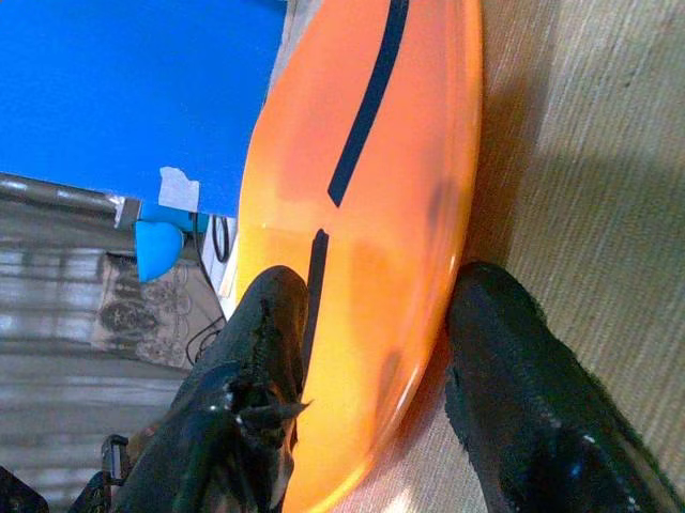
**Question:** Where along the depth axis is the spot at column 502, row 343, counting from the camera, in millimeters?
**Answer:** The camera is 74 millimeters from the spot at column 502, row 343.

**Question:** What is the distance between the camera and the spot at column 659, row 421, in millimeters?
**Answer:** 65 millimeters or so.

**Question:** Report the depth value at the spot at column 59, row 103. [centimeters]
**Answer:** Its depth is about 30.6 centimeters.

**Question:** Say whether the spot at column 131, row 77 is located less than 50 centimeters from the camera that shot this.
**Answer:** Yes

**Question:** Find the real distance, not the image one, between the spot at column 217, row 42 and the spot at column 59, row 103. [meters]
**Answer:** My estimate is 0.120 meters.

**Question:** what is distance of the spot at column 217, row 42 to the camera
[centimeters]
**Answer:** Depth: 32.4 centimeters.

